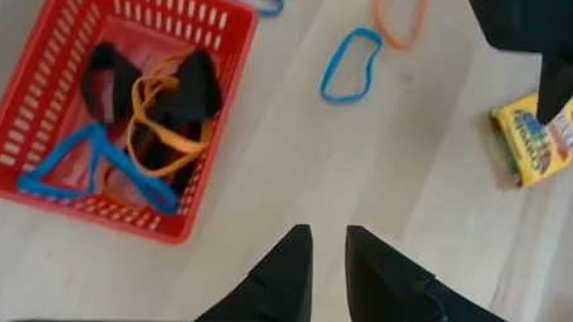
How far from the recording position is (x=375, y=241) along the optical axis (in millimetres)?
94

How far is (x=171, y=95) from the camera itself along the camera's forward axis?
25.4cm

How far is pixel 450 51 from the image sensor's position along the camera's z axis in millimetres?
359

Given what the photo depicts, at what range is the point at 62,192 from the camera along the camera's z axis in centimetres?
22.7

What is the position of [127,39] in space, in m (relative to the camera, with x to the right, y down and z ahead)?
(-0.112, -0.086, 0.288)

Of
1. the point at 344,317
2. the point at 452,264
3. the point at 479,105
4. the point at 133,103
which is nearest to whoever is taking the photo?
the point at 133,103

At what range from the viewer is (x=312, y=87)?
12.62 inches

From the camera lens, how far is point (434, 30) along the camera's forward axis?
0.359m

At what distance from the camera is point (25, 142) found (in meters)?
0.236

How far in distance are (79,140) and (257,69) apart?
0.135m

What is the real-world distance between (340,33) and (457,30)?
4.48 inches

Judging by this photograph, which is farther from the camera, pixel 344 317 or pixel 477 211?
pixel 477 211

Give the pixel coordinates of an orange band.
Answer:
(403, 8)

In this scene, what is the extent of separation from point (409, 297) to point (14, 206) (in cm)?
27.1

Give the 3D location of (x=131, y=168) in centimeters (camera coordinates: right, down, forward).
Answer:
(-9.3, 0.5, 24.2)

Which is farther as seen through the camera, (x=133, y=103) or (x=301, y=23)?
(x=301, y=23)

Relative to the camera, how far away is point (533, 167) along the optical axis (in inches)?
13.79

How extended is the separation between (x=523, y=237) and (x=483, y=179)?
62 millimetres

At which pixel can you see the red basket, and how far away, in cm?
[31,168], 25.1 cm
